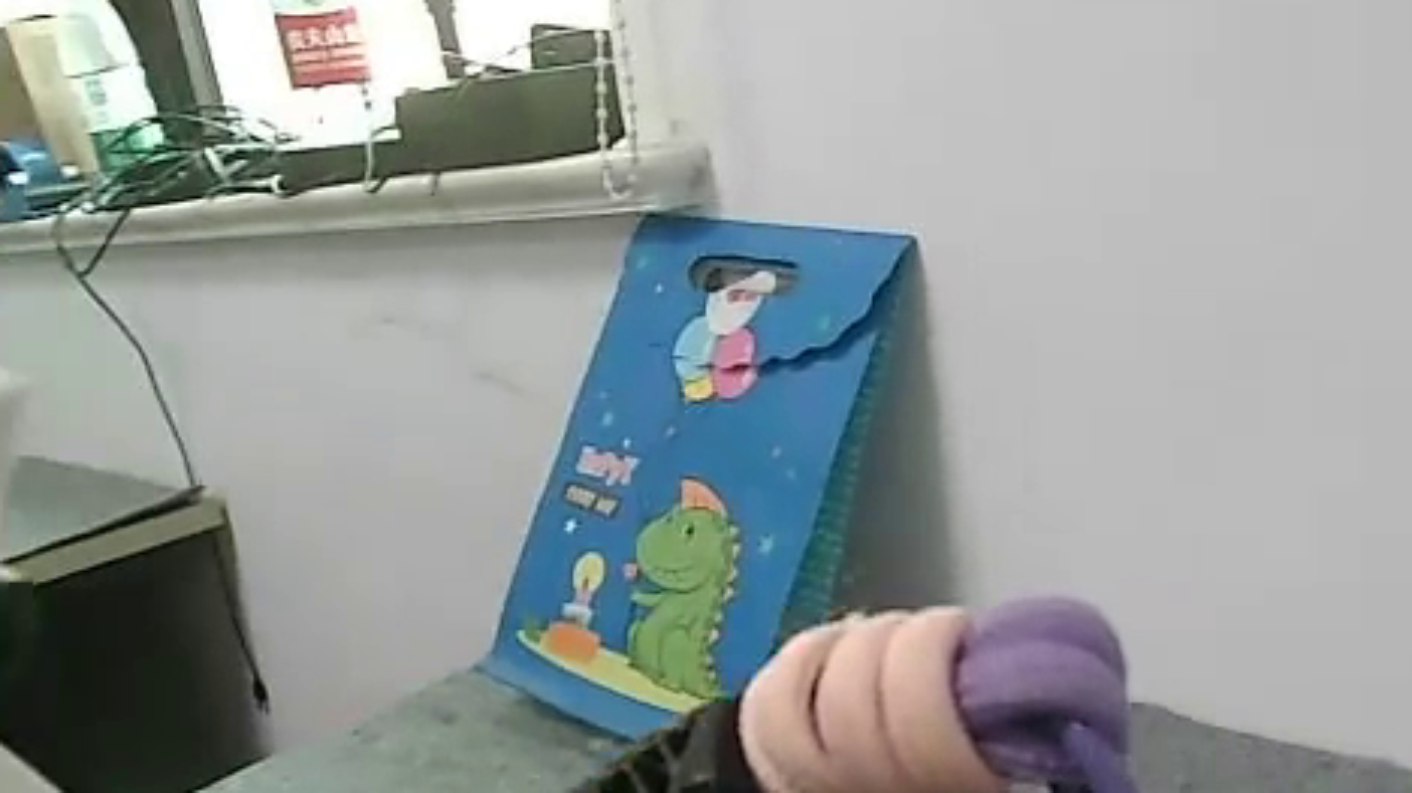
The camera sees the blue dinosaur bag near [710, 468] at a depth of 66.2 cm.
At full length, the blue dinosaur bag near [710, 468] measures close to 26.2 cm.
